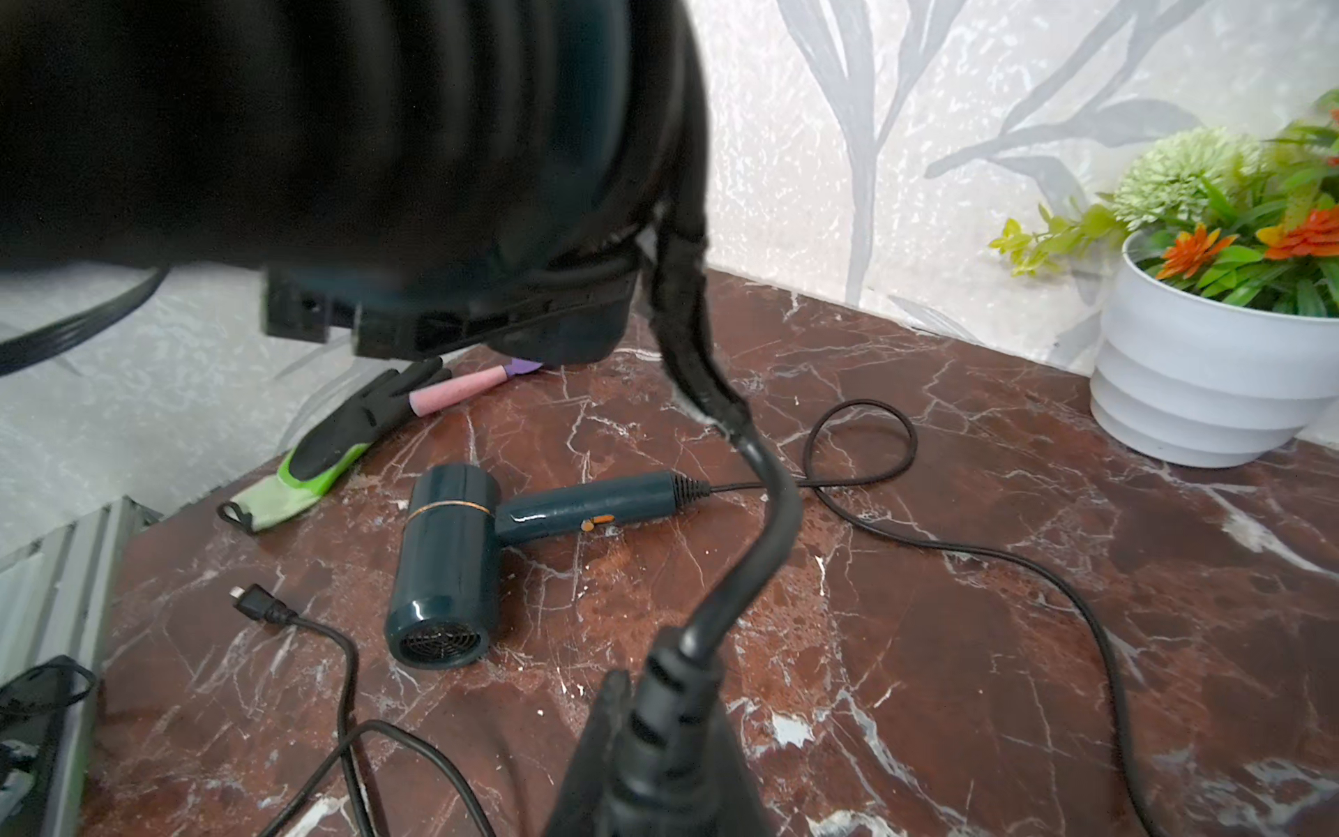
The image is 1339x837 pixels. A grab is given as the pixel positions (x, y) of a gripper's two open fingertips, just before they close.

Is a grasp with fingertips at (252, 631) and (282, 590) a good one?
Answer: Yes

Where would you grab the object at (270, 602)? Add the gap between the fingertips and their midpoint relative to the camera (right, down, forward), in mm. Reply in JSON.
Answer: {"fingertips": [[252, 636], [292, 586]], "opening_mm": 38, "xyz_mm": [-292, 135, 359]}

